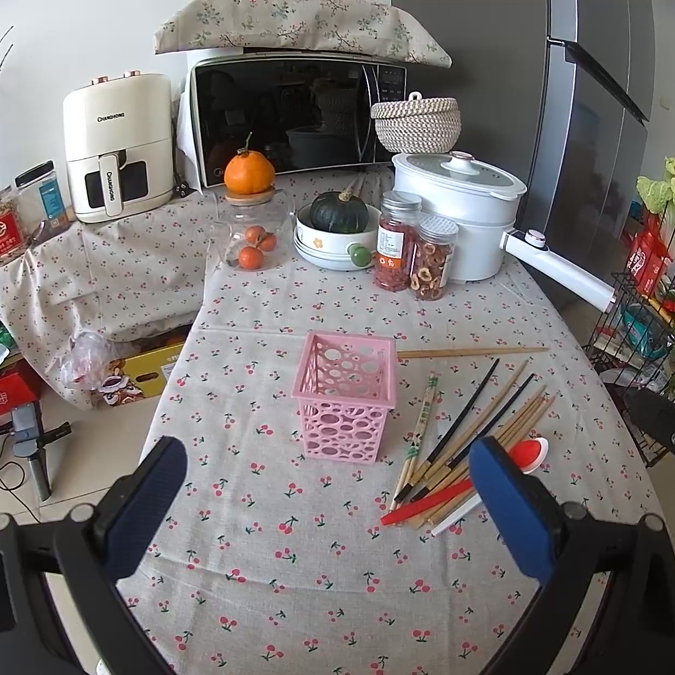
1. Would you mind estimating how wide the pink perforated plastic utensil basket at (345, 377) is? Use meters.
Maybe 0.07 meters.
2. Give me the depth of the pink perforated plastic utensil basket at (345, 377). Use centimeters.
I'd say 32 centimeters.
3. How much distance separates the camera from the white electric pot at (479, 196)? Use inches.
I'd estimate 16 inches.
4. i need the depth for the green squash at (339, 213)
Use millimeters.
509 millimeters from the camera.
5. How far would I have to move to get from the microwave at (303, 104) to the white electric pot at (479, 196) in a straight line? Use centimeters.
38 centimeters or so.
